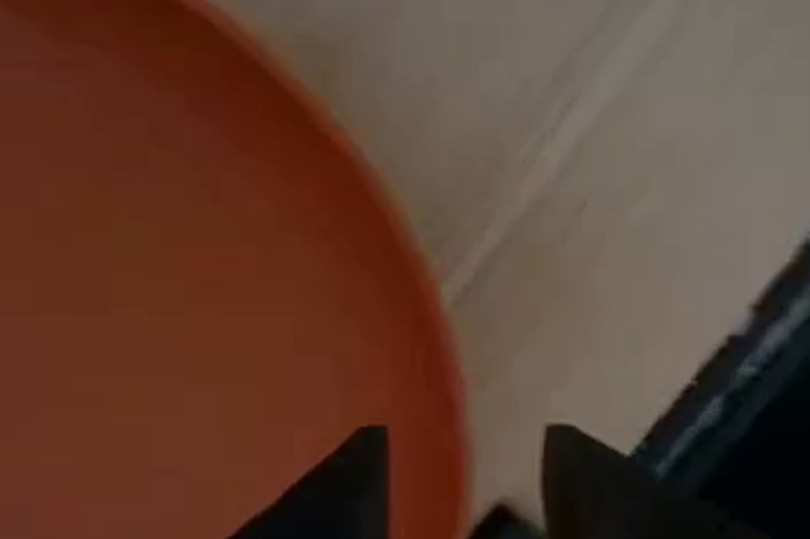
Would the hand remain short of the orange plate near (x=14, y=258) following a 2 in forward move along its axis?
no
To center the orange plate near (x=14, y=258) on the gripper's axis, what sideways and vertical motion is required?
left by 8.2 cm / up by 2.2 cm
